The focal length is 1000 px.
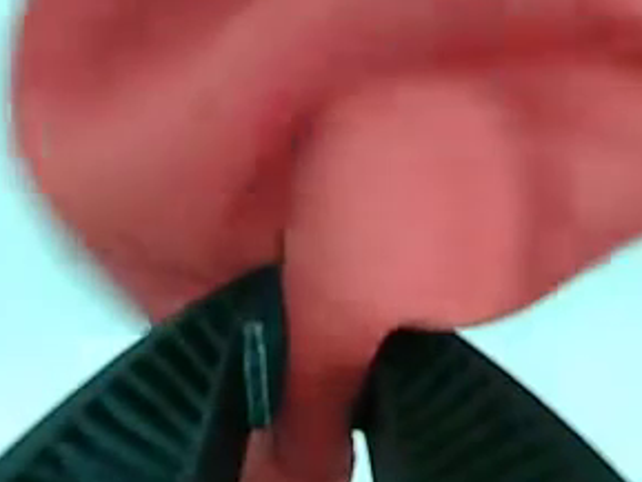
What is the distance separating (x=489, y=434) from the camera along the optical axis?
103 mm

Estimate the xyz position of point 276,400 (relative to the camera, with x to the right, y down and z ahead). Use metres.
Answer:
(-0.006, 0.020, 0.129)

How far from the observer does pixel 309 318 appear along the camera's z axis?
13.0cm

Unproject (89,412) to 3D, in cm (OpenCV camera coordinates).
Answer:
(-2.3, 1.7, 10.5)

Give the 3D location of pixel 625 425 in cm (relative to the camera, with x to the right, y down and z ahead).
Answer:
(5.8, 3.5, 19.4)

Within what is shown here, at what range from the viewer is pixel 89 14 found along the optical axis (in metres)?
0.16

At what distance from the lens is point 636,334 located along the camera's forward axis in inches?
7.38

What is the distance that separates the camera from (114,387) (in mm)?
108

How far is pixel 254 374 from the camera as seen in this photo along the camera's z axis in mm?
120

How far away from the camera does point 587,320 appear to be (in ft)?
0.61

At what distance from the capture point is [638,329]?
0.19 metres

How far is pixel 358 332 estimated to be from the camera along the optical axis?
0.418 ft
